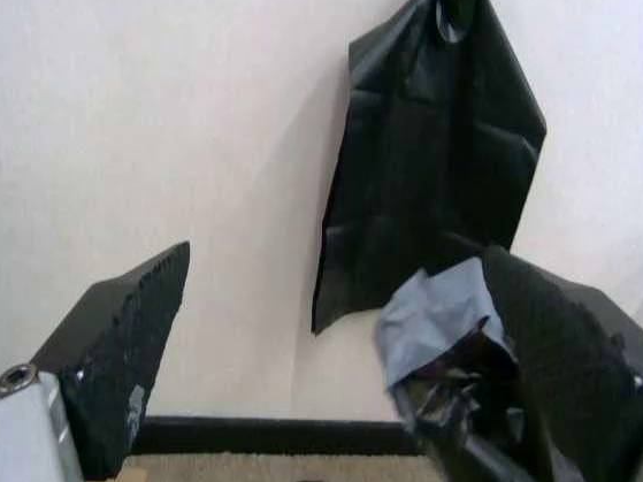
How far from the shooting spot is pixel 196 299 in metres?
0.51

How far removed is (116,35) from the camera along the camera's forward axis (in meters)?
0.41

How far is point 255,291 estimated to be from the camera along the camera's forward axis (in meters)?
0.53

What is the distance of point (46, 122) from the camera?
0.41 metres

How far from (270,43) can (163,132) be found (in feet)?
0.50

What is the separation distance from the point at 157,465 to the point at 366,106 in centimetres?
48.7

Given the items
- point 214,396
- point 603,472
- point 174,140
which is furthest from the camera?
point 214,396

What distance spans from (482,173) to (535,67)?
0.15m

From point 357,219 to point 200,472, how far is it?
0.37 meters

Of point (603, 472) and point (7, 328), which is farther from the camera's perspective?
point (7, 328)

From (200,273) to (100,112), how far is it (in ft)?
0.62

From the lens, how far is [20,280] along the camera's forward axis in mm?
445

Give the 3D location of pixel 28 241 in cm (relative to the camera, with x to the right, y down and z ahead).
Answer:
(-35.9, 0.0, 43.6)

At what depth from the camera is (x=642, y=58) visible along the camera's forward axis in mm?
589

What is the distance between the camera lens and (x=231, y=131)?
1.524ft

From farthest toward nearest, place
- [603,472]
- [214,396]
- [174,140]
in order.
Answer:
[214,396], [174,140], [603,472]

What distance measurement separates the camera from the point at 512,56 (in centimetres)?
47.8

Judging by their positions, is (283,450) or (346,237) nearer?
(346,237)

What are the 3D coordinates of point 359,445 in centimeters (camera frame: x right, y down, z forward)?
(6.7, 27.1, 65.2)

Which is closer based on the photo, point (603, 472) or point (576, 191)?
point (603, 472)

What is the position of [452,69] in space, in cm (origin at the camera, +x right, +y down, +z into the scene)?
(16.5, -16.2, 48.1)

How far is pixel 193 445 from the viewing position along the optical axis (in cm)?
56.5

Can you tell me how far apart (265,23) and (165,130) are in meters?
0.15
